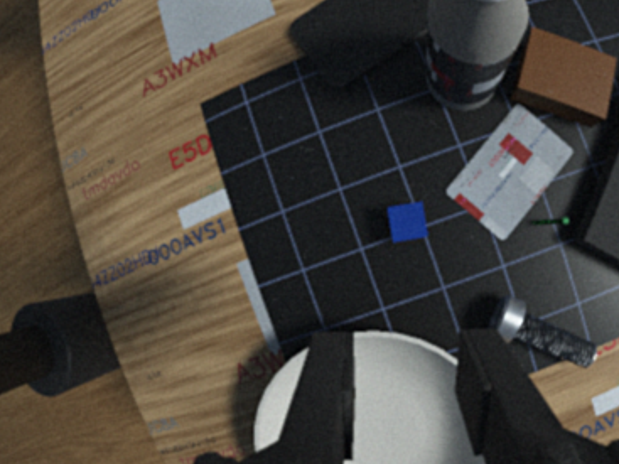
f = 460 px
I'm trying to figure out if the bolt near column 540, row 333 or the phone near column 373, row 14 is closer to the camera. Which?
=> the bolt
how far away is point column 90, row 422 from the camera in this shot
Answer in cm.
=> 137.6 centimetres
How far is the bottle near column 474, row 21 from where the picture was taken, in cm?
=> 18.8 centimetres
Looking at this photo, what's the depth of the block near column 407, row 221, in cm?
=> 29.5 centimetres
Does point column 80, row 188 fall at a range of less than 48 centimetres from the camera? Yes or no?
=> yes
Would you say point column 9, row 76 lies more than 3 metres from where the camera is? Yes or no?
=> no
